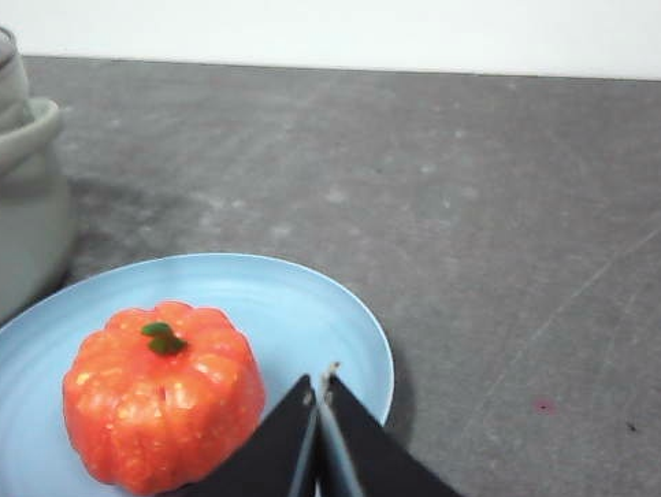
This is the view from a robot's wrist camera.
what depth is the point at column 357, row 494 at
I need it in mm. Approx. 82 mm
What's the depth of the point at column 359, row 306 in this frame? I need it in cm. Approx. 31.4 cm
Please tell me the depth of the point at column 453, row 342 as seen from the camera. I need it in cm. Approx. 32.6 cm
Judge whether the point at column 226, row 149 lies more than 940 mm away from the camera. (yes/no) No
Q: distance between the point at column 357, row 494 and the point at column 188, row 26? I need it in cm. Approx. 80.7 cm
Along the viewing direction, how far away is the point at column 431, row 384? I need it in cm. Approx. 30.0 cm
